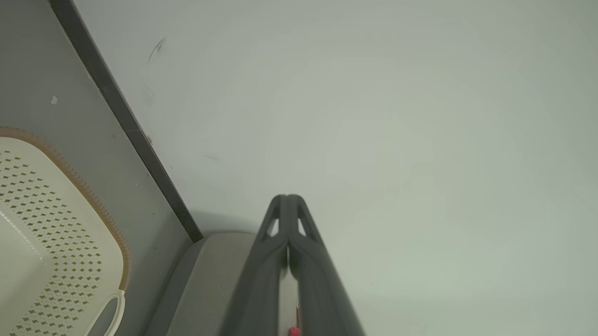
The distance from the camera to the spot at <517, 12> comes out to 33.3 cm.
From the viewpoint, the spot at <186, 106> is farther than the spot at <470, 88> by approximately 7.1 cm.
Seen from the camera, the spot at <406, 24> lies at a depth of 35.4 cm.
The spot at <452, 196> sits 49.0 cm from the camera.
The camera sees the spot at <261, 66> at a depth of 41.1 cm.
